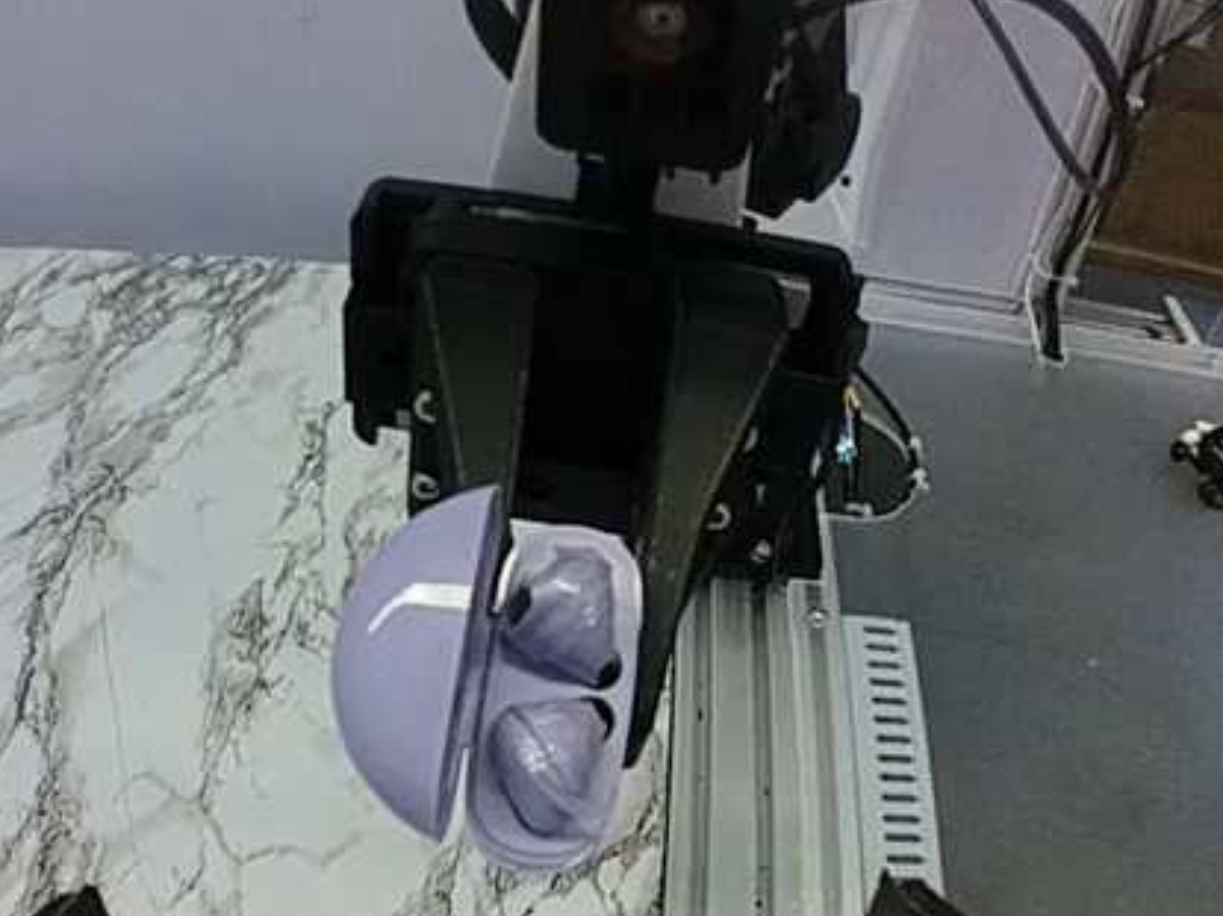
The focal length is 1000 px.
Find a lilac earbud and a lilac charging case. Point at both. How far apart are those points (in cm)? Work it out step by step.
Lilac earbud: at (558, 622), depth ≈ 13.3 cm
Lilac charging case: at (425, 675), depth ≈ 11.6 cm
Gap in the image plane ≈ 1.7 cm
Depth gap = 13.3 - 11.6 = 1.7 cm
Total distance = √(gap in the image plane² + depth gap²) = √(1.7² + 1.7²) = 2.4 cm
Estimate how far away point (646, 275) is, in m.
0.176
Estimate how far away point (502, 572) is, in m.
0.137
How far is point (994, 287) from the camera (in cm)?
70.5
